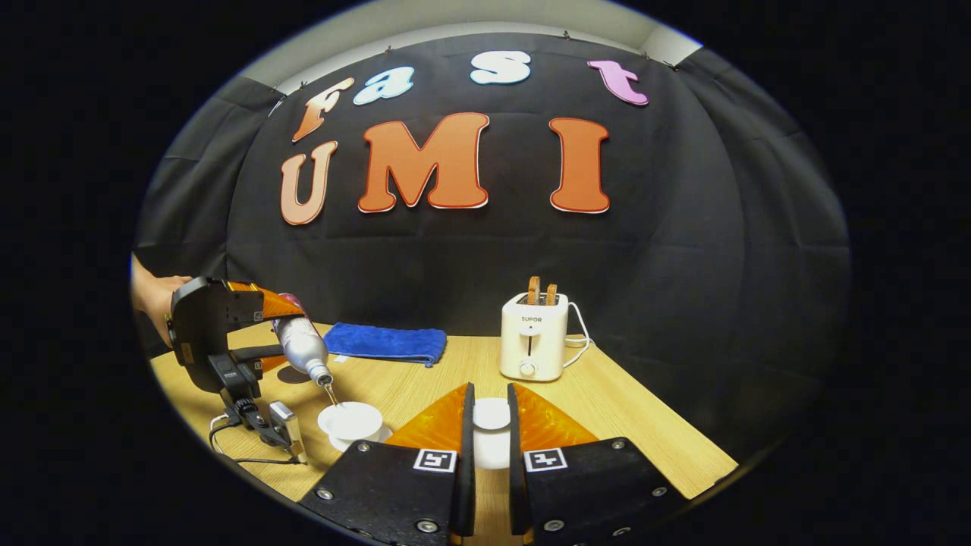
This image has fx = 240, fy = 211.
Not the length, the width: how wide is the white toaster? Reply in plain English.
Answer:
From the image, the width of the white toaster is estimated at 11.9 centimetres.
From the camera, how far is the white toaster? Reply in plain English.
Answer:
In this image, the depth of the white toaster is roughly 41.0 centimetres.
